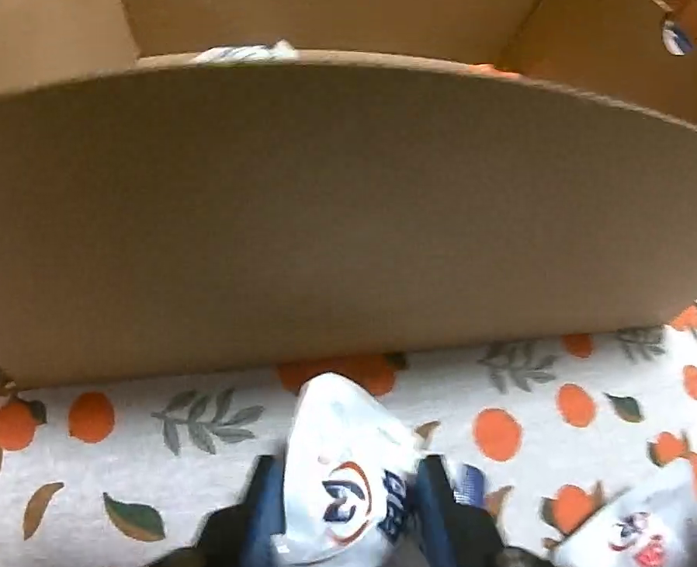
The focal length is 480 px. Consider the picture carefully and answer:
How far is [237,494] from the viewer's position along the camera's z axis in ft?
0.47

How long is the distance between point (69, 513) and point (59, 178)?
116mm

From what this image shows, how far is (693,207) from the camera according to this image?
0.382 feet

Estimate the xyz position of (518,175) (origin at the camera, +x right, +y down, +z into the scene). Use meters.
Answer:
(0.036, -0.024, 0.096)

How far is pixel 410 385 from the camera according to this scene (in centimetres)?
17.5

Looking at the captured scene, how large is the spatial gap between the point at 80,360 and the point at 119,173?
0.285ft

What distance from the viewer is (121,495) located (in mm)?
134

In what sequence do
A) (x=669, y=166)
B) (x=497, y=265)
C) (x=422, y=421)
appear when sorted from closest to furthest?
(x=669, y=166)
(x=497, y=265)
(x=422, y=421)

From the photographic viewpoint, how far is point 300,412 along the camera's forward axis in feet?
0.39

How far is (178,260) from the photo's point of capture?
0.10 metres

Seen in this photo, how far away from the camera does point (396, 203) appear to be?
99 mm

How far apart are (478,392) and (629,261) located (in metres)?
0.08

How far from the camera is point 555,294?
15.5 centimetres

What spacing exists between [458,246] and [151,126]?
7.7 centimetres

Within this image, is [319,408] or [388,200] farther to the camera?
[319,408]

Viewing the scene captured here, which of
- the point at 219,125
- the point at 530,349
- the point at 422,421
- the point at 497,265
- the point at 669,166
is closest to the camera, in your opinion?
the point at 219,125

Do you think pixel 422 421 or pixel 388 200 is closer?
pixel 388 200

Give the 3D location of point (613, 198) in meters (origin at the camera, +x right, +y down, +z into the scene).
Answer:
(0.067, -0.024, 0.107)

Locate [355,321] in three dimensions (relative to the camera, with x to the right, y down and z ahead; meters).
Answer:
(0.002, 0.012, 0.147)

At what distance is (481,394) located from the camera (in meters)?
0.18

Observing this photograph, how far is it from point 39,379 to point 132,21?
0.23 metres

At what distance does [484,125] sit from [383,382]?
114 millimetres

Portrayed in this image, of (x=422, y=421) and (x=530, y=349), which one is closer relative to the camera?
(x=422, y=421)
